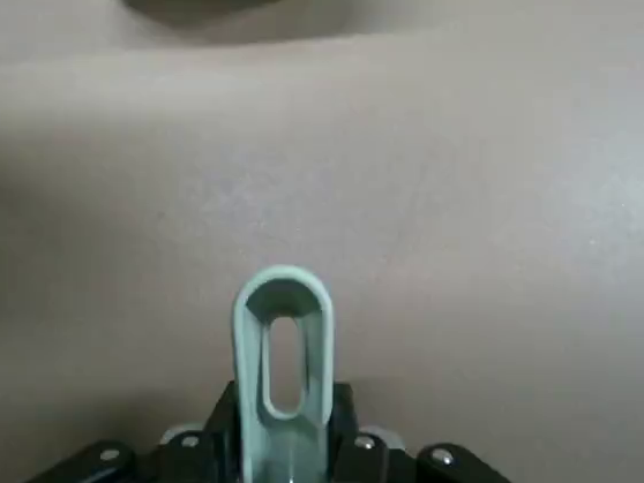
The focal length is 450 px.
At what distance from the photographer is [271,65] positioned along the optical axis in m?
0.276

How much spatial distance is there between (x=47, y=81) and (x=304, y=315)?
0.246 m

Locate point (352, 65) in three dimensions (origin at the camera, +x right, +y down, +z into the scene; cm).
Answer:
(1.8, -10.7, 27.5)

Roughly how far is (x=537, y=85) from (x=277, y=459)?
0.829 ft

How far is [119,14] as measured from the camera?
0.945 ft

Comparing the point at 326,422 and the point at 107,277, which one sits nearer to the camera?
the point at 326,422

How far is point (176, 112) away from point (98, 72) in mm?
59

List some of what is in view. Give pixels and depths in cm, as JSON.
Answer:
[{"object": "dustpan handle", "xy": [286, 473], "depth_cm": 13.1}, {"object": "brown bench", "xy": [498, 232], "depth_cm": 24.5}]

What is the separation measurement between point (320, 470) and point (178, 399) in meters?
0.119

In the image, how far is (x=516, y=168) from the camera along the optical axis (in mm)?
255

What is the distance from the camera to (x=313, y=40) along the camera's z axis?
0.920 feet

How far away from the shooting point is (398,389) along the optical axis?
22.2 cm

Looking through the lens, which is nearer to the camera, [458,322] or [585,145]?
[458,322]

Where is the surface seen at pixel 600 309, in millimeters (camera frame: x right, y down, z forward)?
(145, 36, 232)

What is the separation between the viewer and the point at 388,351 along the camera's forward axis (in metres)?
0.227

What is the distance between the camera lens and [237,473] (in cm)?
13.1

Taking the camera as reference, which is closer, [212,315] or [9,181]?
[212,315]

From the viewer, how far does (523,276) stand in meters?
0.238
